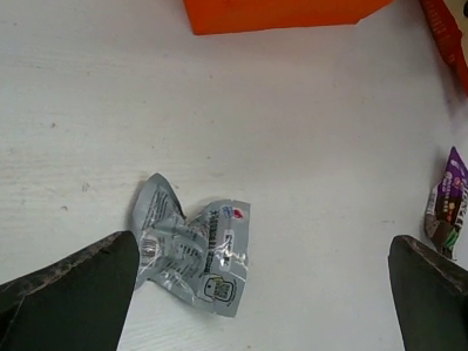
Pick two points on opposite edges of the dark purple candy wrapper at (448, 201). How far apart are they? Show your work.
Real size ≈ 4.1 cm
Endpoints: (429, 196), (465, 206)
Size in pixels = √((465 − 429)² + (206 − 196)²) = 37 px
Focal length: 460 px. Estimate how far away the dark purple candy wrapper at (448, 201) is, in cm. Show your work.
Distance = focal length × real size / size in pixels = 460 × 4.1 / 37 = 51.0 cm
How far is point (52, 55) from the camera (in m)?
0.310
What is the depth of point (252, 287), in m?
0.379
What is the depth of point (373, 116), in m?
0.499
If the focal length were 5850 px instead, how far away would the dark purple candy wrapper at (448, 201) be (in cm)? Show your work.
Distance = focal length × real size / size in pixels = 5850 × 4.1 / 37 = 648.2 cm
